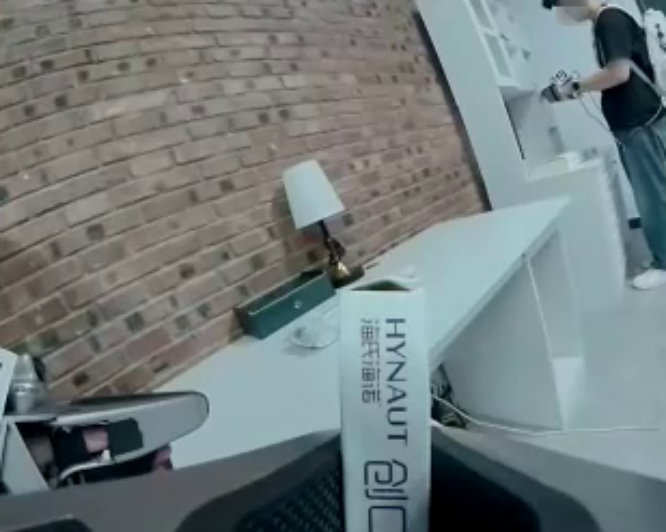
Which of the spot at (501, 72) and the spot at (322, 459) is at the front, depth-wise? -> The spot at (322, 459) is closer to the camera.
Camera-to-spot at (546, 416) range, in millimetres? -> Roughly 943 mm from the viewpoint.
From where the camera is, is the spot at (604, 65) the more distant one compared to the spot at (179, 384)? -> Yes.
Work out how far the spot at (559, 54) is from the camera's viewpoint. [millimetres] -> The spot at (559, 54) sits about 1978 mm away.
